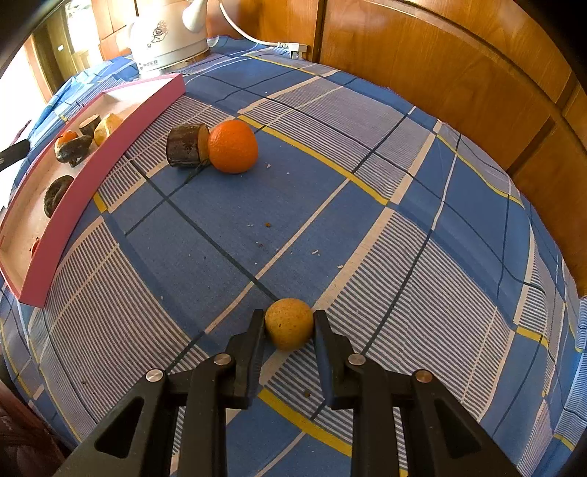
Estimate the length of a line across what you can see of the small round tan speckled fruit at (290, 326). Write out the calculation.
True size ≈ 2.7 cm
Endpoints: (284, 298), (295, 349)
Apparent size = √((295 - 284)² + (349 - 298)²) = 52 px
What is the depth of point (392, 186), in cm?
16.8
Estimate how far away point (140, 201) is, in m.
0.149
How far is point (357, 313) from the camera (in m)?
0.128
